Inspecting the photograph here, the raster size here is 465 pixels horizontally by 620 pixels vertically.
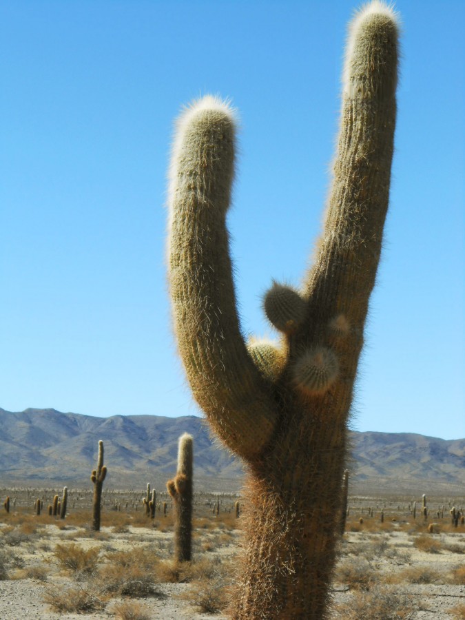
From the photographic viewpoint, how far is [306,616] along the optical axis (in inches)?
205

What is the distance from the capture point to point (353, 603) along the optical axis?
41.0 feet

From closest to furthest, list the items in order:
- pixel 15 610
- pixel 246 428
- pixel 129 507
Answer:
pixel 246 428 → pixel 15 610 → pixel 129 507

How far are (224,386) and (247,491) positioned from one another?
964 mm

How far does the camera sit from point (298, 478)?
5.24 meters

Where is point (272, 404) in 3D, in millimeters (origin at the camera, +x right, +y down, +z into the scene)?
(305, 718, 5352)

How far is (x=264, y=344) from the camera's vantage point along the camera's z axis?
5.99 metres

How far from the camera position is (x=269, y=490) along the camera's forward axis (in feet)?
17.4

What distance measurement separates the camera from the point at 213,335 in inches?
205

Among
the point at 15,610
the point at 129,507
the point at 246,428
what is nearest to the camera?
the point at 246,428

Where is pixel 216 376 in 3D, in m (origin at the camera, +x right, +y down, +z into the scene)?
(-0.12, 0.49, 5.16)

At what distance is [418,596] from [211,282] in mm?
11775

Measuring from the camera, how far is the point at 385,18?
602 cm

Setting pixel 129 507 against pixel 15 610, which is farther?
pixel 129 507

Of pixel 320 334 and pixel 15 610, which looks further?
pixel 15 610

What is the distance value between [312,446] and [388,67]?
10.6 feet

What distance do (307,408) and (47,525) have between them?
31542 millimetres

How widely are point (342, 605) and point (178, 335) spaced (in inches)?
359

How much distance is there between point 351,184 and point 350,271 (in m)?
0.73

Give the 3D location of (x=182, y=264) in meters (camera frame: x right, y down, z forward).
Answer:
(-0.38, -0.35, 5.39)

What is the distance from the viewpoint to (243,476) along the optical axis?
5719mm

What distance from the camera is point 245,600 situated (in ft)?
17.4
